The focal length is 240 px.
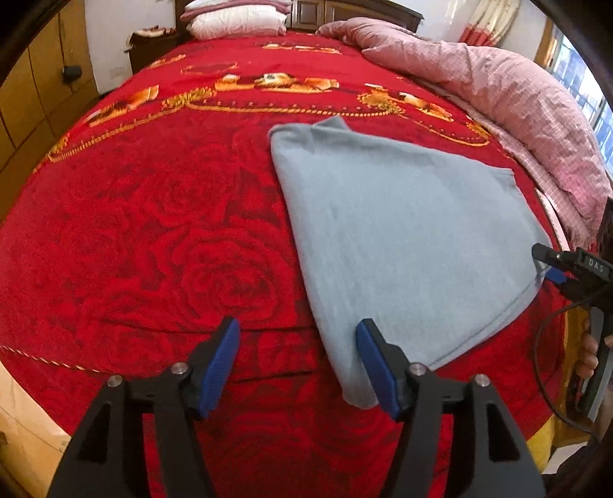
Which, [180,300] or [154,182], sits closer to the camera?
[180,300]

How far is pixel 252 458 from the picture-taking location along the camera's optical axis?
0.308 ft

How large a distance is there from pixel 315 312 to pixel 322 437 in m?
0.072

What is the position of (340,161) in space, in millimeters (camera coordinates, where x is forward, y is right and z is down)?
(172, 35, -79)

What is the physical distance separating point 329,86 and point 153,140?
287 millimetres

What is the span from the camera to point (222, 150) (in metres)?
0.181

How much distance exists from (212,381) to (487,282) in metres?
0.204

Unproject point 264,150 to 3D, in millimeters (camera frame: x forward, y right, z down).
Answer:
(183, -27, -95)

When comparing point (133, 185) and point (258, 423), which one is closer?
point (258, 423)

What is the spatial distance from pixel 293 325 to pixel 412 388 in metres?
0.074

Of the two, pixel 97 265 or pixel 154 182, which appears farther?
pixel 154 182

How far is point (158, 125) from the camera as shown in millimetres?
211

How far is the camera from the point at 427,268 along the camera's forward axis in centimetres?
14.4

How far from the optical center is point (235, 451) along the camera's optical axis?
95 mm

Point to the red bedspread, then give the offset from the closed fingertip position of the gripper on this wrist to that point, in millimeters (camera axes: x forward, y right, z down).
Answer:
[152, 229], offset (8, -99, -57)

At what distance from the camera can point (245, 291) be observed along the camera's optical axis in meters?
0.130

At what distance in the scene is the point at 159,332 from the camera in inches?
4.47

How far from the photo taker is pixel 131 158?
17.5 centimetres
